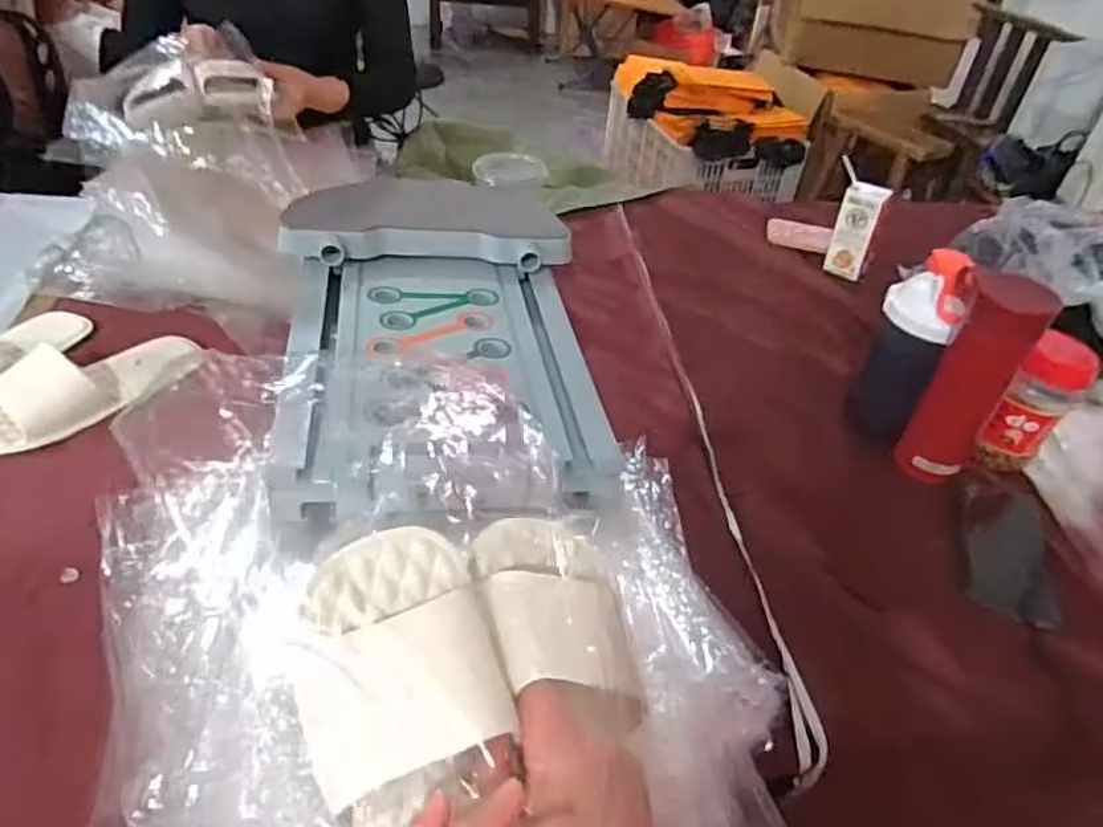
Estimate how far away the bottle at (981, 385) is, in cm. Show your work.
Opposite edges: (1021, 277), (931, 483)
True size: about 21.7 cm
Size in the image = sqrt((1021 - 931)^2 + (483 - 277)^2) = 225 px
Focal length: about 740 px
Depth = focal length * true size / size in the image = 740 * 21.7 / 225 = 71.4 cm
